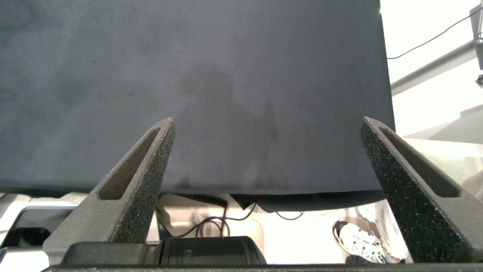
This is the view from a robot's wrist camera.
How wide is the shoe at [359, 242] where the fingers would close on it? 12 cm.
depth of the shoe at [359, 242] 108 cm.
